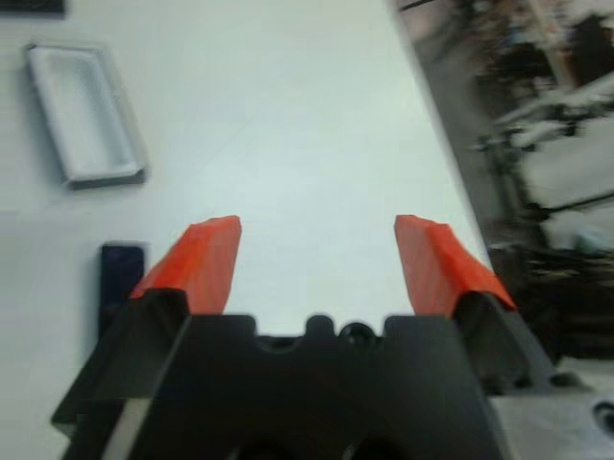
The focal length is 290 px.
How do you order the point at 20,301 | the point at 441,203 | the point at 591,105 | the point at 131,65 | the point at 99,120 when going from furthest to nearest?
the point at 591,105, the point at 441,203, the point at 131,65, the point at 99,120, the point at 20,301

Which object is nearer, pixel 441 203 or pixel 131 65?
pixel 131 65

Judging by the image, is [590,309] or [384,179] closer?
[384,179]

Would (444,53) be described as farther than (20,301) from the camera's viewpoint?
Yes

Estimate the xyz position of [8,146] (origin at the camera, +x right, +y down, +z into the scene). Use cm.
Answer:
(-19.8, -6.6, 17.7)

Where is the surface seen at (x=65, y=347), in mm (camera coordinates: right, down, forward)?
(-154, 61, 174)

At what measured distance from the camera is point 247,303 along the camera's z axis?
251mm

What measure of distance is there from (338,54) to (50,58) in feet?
1.157

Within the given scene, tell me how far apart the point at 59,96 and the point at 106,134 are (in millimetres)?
39

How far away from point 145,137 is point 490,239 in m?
2.445

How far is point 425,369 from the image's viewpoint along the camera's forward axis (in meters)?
0.051

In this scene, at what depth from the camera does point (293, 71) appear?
35.5 cm

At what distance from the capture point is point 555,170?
2.592 meters

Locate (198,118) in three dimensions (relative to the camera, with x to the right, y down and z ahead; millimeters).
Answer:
(-108, -120, 263)

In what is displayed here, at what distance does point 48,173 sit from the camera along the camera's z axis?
18.7 centimetres

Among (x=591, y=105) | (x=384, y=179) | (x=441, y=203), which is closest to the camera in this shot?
(x=384, y=179)

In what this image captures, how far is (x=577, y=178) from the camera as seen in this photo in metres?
2.480

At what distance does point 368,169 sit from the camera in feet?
1.313

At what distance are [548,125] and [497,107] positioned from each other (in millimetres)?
897

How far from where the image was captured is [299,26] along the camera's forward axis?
38.3cm

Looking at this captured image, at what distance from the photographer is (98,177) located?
0.612 feet

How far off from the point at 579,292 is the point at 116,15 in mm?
2185

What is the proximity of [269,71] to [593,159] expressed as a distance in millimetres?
3215
